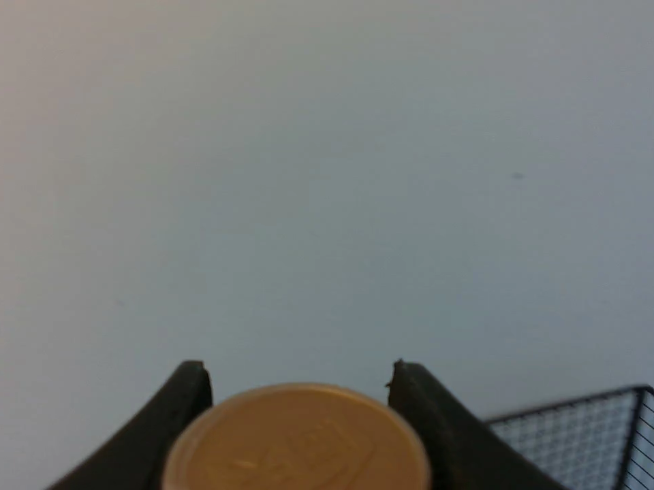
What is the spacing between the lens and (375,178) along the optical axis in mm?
389

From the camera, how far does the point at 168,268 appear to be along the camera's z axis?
35.8 centimetres

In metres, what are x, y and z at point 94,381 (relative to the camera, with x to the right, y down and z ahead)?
(-0.142, 0.084, 0.368)

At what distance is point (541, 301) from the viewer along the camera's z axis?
48.7 cm

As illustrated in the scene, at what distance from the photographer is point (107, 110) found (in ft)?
1.01

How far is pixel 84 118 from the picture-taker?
0.30 m

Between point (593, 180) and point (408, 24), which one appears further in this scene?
point (593, 180)

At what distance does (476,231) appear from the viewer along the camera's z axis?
0.44 metres

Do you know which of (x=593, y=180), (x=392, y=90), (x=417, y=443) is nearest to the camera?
(x=417, y=443)

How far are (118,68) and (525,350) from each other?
14.60 inches

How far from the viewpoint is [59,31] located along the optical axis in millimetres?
281

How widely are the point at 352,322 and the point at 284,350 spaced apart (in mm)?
51

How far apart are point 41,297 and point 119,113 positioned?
0.11m

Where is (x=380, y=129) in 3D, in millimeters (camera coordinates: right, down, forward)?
(32, -70, 375)

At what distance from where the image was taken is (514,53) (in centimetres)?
38.7

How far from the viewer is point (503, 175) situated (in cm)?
42.9

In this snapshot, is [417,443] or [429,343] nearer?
[417,443]

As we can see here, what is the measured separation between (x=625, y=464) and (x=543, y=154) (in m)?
0.33

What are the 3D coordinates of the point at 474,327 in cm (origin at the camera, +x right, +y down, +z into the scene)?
(11.1, 6.2, 47.2)

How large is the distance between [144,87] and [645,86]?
1.107 ft

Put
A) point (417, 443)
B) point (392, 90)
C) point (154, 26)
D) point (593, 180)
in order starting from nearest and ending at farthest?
point (417, 443) → point (154, 26) → point (392, 90) → point (593, 180)

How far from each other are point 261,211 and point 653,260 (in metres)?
0.34
